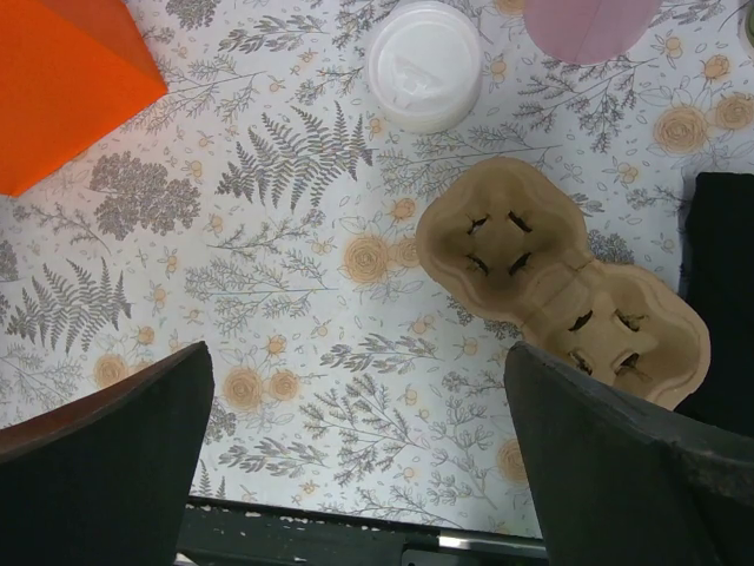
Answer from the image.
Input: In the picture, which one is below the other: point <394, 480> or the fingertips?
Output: In the picture, point <394, 480> is below the fingertips.
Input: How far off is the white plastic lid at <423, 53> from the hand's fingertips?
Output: The fingertips are 13.4 inches from the white plastic lid at <423, 53>.
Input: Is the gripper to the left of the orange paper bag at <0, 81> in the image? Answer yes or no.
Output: no
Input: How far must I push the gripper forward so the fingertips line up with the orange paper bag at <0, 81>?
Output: Around 11.8 inches forward.
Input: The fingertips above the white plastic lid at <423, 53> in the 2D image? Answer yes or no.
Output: No.
